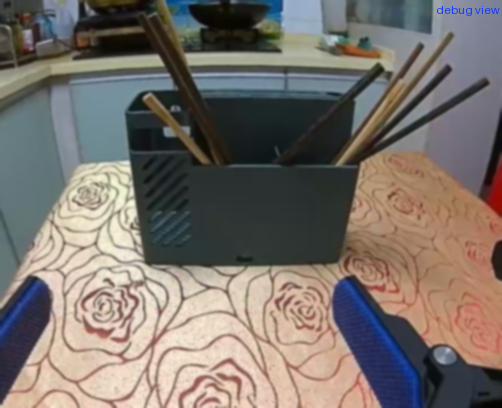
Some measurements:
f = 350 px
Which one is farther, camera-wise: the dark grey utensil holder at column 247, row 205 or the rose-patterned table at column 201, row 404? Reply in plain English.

The dark grey utensil holder.

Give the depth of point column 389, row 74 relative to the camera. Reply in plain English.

That's 43.8 inches.

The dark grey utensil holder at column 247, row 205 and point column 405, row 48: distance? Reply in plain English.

I'd say 39.4 inches.

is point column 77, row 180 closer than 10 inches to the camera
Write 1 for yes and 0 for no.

0

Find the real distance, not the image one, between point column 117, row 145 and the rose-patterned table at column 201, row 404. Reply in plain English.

Around 42.7 inches.

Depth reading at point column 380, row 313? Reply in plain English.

The camera is 3.7 inches from point column 380, row 313.

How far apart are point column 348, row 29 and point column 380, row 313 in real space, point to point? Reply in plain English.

Somewhere around 64.6 inches.

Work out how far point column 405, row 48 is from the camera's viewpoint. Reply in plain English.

Roughly 39.6 inches.

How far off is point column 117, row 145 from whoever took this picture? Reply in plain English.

I'd say 45.4 inches.

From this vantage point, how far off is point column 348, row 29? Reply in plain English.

I'd say 56.9 inches.

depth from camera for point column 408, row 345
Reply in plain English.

Looks like 3.1 inches.

